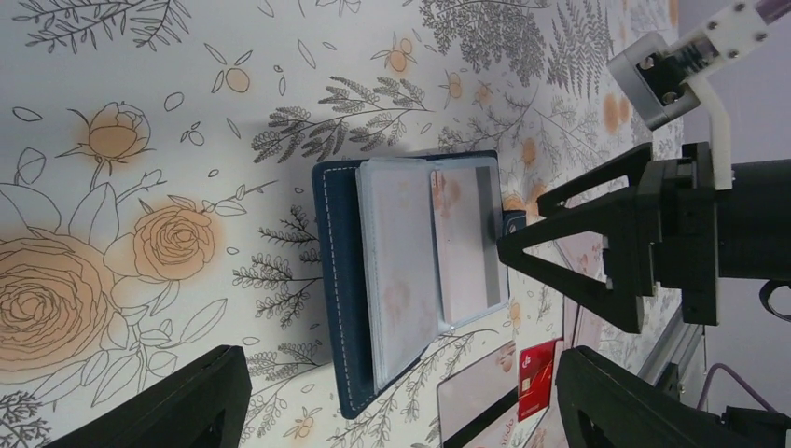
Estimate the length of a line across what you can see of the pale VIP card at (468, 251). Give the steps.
Real size ≈ 8.6 cm
Edges: (459, 168), (475, 316)
Size in the image = √((475 − 459)² + (316 − 168)²) = 149 px
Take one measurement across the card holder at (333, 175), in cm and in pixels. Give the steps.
Real size ≈ 9.9 cm
Edges: (335, 161), (369, 403)
Size in the image = √((369 − 335)² + (403 − 161)²) = 244 px
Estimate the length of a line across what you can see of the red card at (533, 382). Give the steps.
Real size ≈ 5.4 cm
Edges: (530, 416), (538, 345)
Size in the image = √((538 − 530)² + (416 − 345)²) = 71 px
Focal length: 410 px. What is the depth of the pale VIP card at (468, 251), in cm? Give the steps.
Distance = focal length × real size / size in the image = 410 × 8.6 / 149 = 23.7 cm
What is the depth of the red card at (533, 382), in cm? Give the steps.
Distance = focal length × real size / size in the image = 410 × 5.4 / 71 = 31.2 cm
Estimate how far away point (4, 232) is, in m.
0.11
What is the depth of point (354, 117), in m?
0.19
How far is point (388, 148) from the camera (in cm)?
20.8
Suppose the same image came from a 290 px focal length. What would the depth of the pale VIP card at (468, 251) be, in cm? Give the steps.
Distance = focal length × real size / size in the image = 290 × 8.6 / 149 = 16.7 cm
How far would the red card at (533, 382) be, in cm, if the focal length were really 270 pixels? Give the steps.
Distance = focal length × real size / size in the image = 270 × 5.4 / 71 = 20.5 cm
